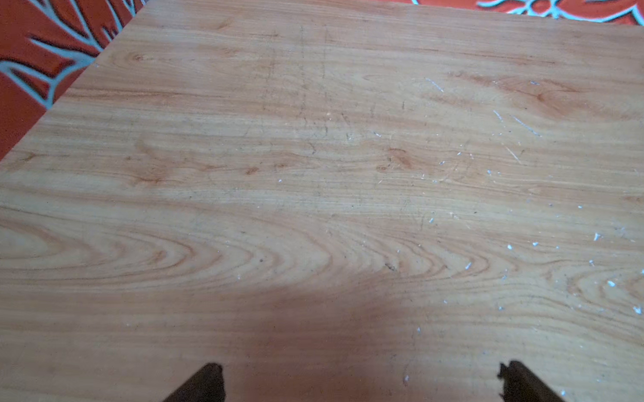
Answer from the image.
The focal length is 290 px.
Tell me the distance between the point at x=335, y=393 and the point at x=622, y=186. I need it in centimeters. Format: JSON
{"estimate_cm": 25.3}
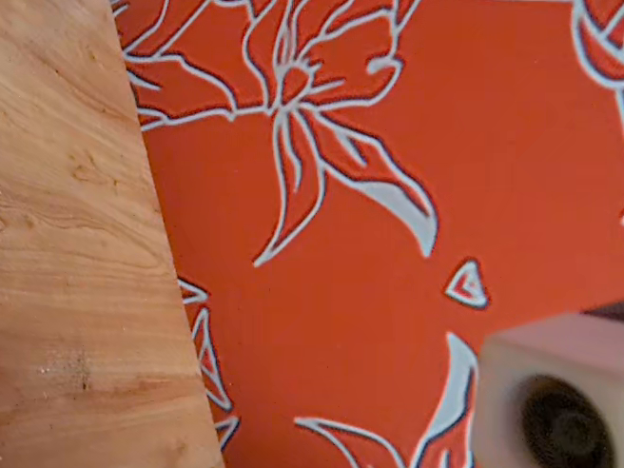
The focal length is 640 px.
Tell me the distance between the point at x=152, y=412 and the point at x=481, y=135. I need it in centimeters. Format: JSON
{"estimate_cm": 40.0}
